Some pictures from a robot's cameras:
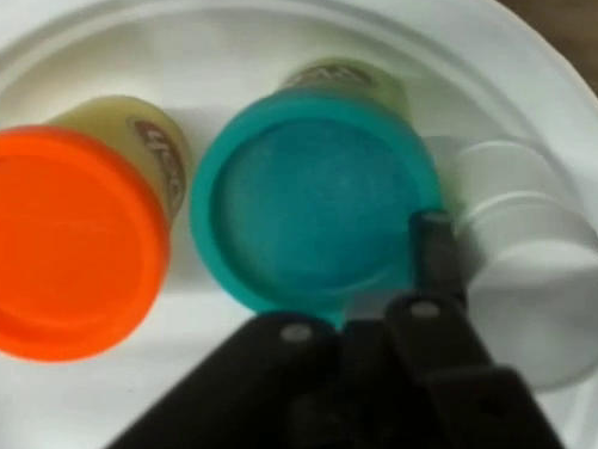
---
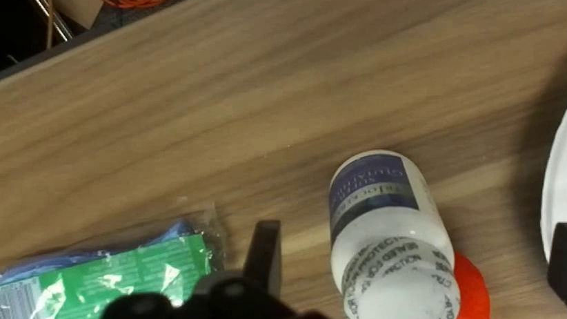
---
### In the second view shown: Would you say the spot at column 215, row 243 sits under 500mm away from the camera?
Yes.

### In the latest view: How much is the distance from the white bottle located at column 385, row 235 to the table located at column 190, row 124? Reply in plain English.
From the white bottle located at column 385, row 235 to the table located at column 190, row 124 it is 107mm.

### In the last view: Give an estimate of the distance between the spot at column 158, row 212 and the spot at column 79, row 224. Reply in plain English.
Taking depth into account, the spot at column 158, row 212 and the spot at column 79, row 224 are 41mm apart.

